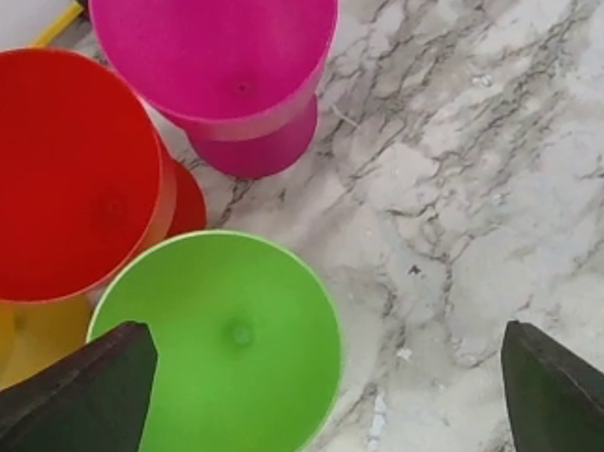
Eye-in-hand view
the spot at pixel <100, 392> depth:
121 mm
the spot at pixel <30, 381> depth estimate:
113 mm
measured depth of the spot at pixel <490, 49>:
418 mm
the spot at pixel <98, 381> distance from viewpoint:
121 mm
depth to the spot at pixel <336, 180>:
412 mm
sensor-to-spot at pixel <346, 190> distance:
412 mm
